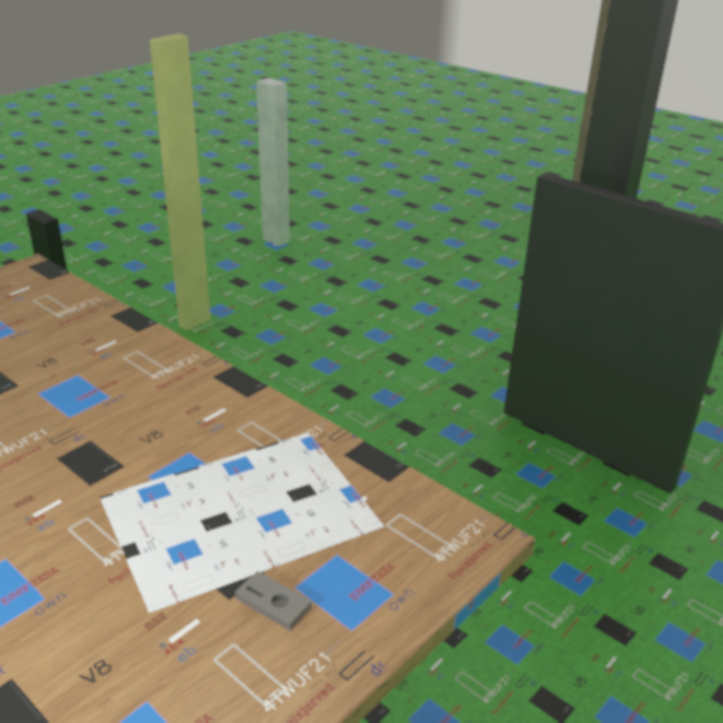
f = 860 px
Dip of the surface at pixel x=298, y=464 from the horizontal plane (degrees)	0
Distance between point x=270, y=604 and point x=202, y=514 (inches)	7.1
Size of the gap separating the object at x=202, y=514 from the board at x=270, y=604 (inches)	0.3
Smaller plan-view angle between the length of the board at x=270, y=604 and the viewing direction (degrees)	58
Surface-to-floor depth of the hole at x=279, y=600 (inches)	0.4
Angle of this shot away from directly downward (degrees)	57
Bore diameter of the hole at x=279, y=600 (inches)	0.8
